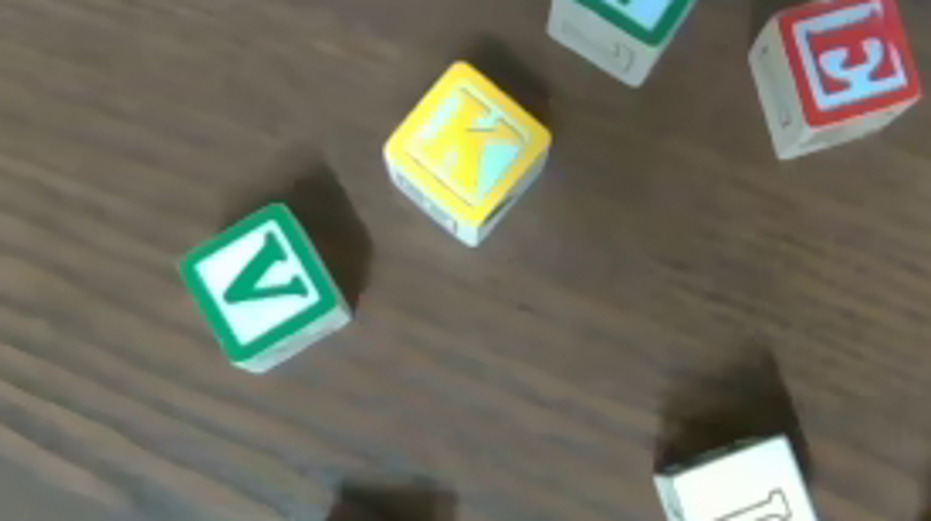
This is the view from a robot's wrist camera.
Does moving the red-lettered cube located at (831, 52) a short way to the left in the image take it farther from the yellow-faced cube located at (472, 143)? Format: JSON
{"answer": "no"}
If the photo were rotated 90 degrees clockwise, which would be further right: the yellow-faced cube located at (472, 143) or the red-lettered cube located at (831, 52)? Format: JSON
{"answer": "the red-lettered cube"}
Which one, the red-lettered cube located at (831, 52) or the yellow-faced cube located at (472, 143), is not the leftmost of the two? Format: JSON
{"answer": "the red-lettered cube"}
